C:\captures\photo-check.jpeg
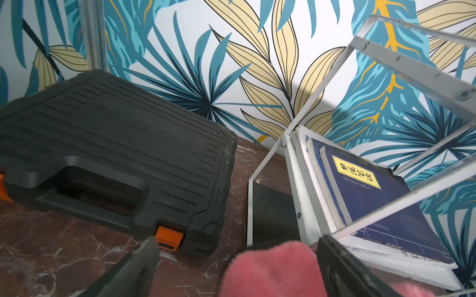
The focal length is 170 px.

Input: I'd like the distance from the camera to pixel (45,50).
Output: 13.2 inches
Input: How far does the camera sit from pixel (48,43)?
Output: 13.3 inches
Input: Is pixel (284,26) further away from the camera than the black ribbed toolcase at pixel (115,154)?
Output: yes
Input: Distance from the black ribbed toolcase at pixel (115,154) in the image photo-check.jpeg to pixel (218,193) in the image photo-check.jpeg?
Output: 6.9 inches
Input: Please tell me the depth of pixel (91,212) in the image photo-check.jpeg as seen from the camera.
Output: 8.8 inches
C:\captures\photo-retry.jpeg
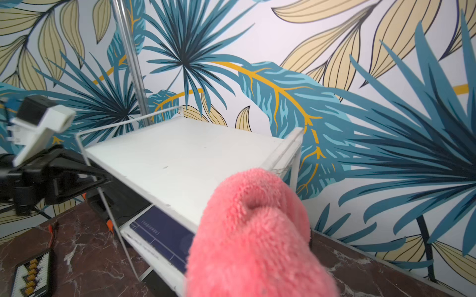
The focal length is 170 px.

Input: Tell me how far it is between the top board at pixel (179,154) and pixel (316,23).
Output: 16.0 inches
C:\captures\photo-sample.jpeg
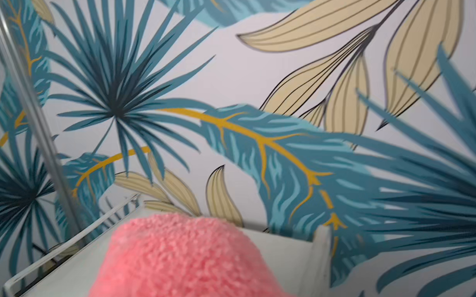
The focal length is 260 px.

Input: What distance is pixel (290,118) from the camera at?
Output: 19.5 inches
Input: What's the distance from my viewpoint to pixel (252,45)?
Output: 19.0 inches
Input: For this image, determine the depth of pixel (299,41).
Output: 18.0 inches
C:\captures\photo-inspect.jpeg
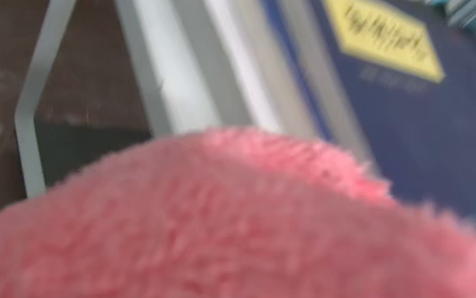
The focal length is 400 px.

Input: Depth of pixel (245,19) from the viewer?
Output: 5.9 inches
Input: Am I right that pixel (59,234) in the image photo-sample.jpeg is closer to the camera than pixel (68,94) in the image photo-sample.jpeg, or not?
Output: no
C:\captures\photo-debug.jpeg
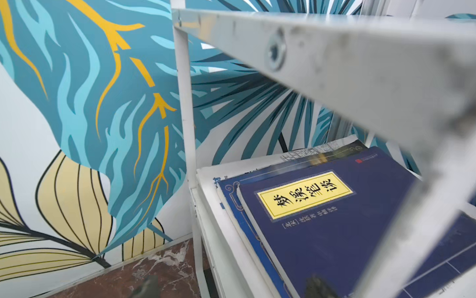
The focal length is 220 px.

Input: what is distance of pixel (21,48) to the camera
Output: 8.8 inches
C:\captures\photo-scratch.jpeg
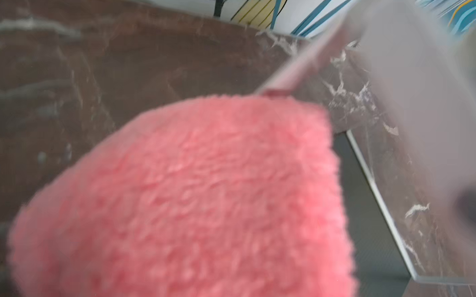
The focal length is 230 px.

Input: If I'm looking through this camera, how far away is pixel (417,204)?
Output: 16.2 inches
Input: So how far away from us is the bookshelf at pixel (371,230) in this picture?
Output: 12.0 inches
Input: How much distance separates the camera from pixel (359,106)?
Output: 16.5 inches
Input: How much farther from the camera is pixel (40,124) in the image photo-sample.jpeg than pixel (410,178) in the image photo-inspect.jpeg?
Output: 22.7 inches
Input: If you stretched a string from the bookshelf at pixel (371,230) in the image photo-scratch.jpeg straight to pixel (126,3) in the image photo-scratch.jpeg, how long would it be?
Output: 15.0 inches
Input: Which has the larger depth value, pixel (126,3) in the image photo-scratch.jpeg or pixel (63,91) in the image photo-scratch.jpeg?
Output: pixel (126,3) in the image photo-scratch.jpeg
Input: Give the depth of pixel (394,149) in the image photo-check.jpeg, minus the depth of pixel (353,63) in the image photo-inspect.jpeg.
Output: 17.2 inches
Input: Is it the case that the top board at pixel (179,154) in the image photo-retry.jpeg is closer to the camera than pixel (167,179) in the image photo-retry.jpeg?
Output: no
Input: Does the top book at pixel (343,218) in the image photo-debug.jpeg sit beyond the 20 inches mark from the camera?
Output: no
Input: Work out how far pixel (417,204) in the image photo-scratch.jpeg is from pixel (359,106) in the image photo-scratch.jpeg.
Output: 7.9 inches
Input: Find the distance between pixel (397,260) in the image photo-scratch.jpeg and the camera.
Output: 12.4 inches
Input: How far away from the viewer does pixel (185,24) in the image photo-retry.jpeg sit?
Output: 22.3 inches
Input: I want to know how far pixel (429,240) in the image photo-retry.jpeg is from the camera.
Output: 15.7 inches
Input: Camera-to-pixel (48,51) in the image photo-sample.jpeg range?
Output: 25.3 inches
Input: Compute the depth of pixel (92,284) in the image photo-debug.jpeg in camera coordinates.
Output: 13.2 inches
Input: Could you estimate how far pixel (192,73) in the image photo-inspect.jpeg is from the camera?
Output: 5.8 inches
